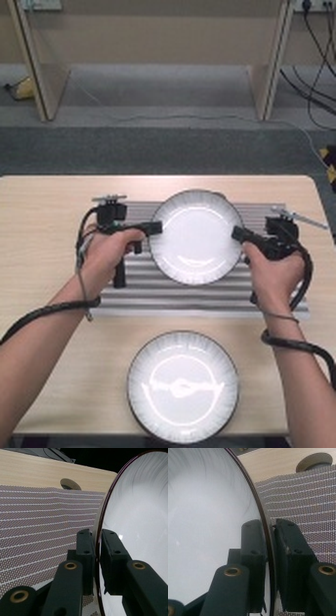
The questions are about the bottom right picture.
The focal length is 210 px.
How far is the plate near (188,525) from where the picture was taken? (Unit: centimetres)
18.7
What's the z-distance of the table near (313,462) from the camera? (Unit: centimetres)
29.7
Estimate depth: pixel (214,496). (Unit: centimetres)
16.7
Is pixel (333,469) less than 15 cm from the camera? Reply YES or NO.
NO.
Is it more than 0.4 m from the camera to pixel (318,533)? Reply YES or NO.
NO.
